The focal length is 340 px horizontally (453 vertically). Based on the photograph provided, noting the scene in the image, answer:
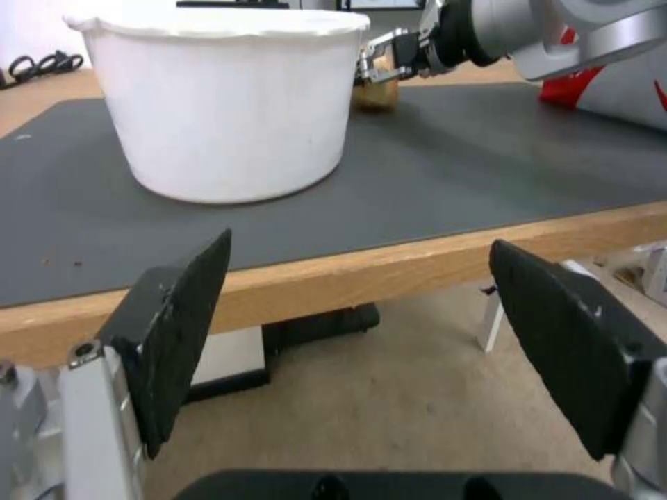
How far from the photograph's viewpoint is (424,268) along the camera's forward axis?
24.1 centimetres

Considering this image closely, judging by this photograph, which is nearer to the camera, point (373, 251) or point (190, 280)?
point (190, 280)

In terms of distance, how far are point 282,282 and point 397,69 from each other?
0.926 ft

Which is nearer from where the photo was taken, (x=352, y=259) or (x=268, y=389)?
(x=352, y=259)

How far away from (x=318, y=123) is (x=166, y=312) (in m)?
0.196

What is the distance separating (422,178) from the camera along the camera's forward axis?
1.034 ft

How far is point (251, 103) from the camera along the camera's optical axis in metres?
0.223

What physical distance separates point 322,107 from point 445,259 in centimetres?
12.5

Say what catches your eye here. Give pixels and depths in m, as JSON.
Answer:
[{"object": "ball", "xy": [376, 92], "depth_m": 0.450}]

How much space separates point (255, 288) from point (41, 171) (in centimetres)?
24.2

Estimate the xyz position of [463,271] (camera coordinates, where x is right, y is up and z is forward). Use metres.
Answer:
(0.099, -0.011, 0.252)

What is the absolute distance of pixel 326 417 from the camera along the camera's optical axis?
3.448 ft

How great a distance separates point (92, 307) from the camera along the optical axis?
0.620 feet

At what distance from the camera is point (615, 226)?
0.278 meters

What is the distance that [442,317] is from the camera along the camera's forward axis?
1388 mm

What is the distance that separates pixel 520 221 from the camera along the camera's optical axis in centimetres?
26.7

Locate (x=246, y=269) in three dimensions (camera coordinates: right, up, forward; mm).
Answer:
(-54, -8, 216)

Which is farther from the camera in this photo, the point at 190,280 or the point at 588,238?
the point at 588,238
